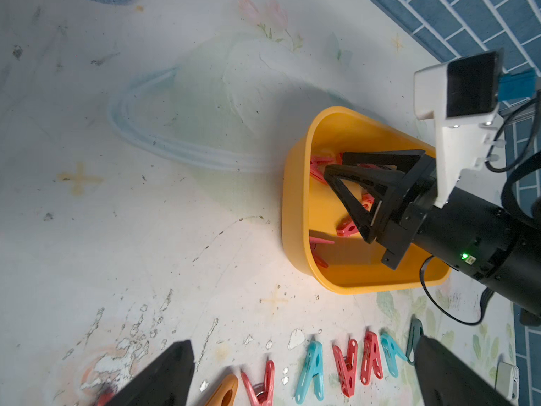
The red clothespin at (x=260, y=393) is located 178 millimeters from the end effector's fingertips.
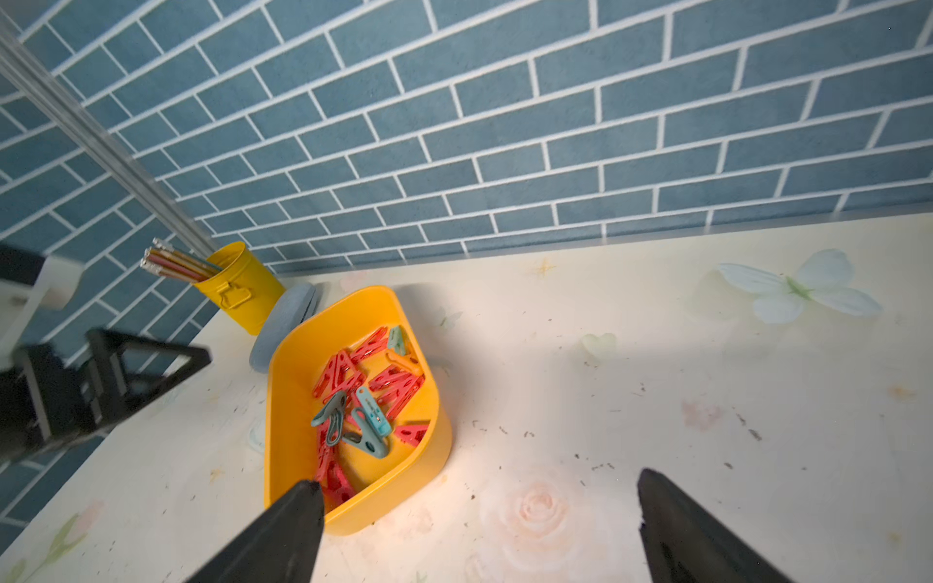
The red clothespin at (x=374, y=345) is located 362 millimeters from the end effector's fingertips.
